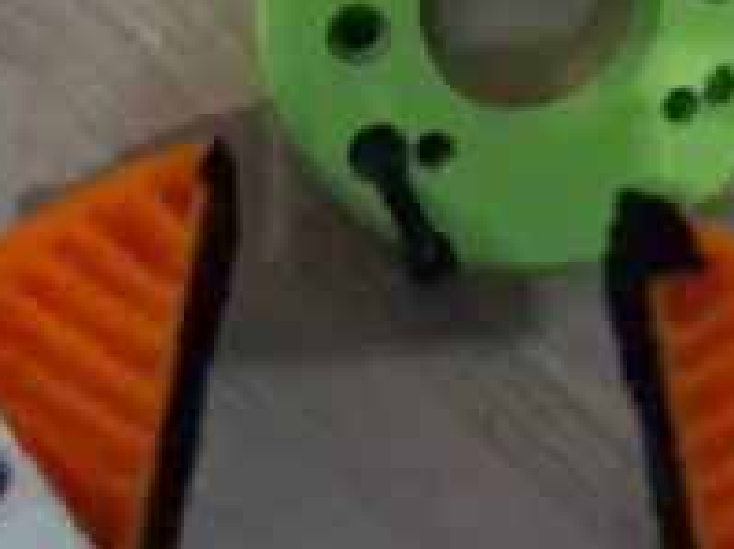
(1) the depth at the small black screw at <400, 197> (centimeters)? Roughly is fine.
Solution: 21
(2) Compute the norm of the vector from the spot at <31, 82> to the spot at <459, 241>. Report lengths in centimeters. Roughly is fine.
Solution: 8
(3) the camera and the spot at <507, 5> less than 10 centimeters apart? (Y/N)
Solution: N
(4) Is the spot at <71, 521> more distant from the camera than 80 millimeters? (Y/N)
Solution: Y
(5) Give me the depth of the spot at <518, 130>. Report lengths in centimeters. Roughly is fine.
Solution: 21
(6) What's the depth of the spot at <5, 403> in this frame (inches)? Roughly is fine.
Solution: 6
